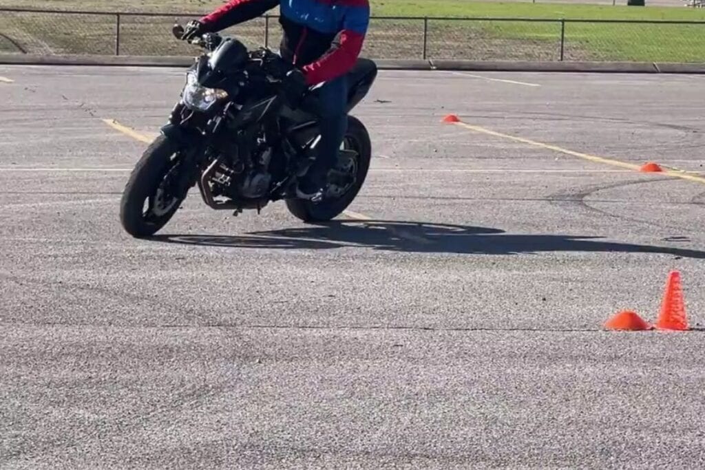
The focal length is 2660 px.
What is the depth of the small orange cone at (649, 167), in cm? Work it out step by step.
Endpoints: (639, 169), (662, 169)
True size ≈ 22.3 cm
Size in pixels = 662 - 639 = 23 px
Depth = focal length * true size / size in pixels = 2660 * 22.3 / 23 = 2579.0 cm
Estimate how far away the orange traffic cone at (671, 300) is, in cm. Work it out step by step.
Endpoints: (671, 271), (671, 330)
True size ≈ 30.3 cm
Size in pixels = 330 - 271 = 59 px
Depth = focal length * true size / size in pixels = 2660 * 30.3 / 59 = 1366.1 cm
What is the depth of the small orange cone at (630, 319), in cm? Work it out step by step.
Endpoints: (604, 326), (650, 327)
True size ≈ 23.4 cm
Size in pixels = sqrt((650 - 604)^2 + (327 - 326)^2) = 46 px
Depth = focal length * true size / size in pixels = 2660 * 23.4 / 46 = 1353.1 cm
